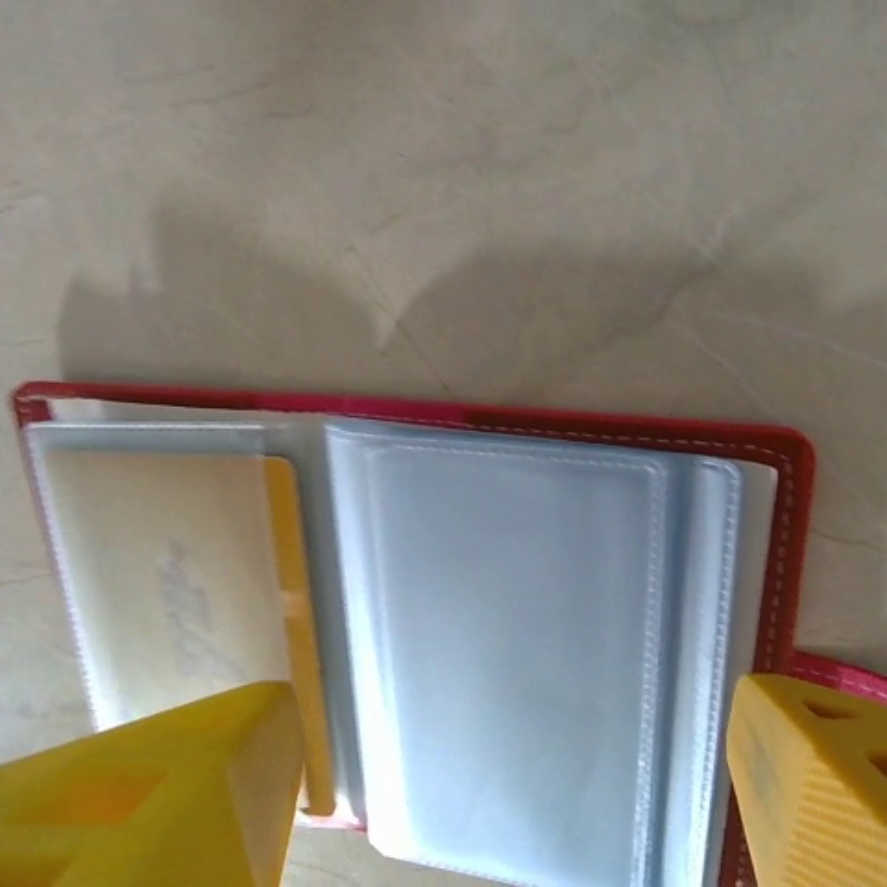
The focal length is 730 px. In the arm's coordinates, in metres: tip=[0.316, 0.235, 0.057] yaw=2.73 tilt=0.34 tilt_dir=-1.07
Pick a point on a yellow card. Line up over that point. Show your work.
Yellow card: pixel (178, 573)
Going straight down, the gripper lands at: (566, 598)
Offset right in the image: about -0.080 m
Offset up in the image: about -0.004 m
Image right, in the arm's axes = (cos(yaw), sin(yaw)) = (cos(2.73), sin(2.73)) = (-0.916, 0.400)
Image up, in the arm's axes = (-sin(yaw), cos(yaw)) = (-0.400, -0.916)
Move = offset right * image right + offset up * image up = -0.080 * (-0.916, 0.400) + (-0.004) * (-0.400, -0.916) = (0.075, -0.028) m
New position = tip + move = (0.316, 0.235) + (0.075, -0.028) = (0.391, 0.207) m
Distance to move = sqrt(0.075^2 + (-0.028)^2) = 0.080 m
Lined up before moving (within 0.02 m)? 0.080 >= 0.02, so no
